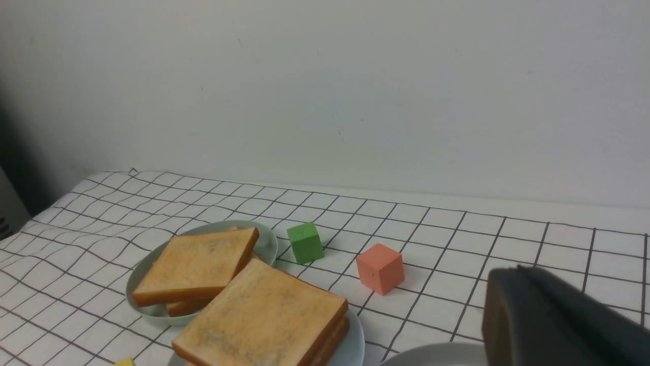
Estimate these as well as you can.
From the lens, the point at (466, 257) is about 20.2 in away.
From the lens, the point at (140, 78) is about 30.9 in away.
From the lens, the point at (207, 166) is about 32.6 in away.
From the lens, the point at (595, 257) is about 18.7 in away.
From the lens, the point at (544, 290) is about 3.7 in away.
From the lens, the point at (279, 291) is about 17.4 in away.
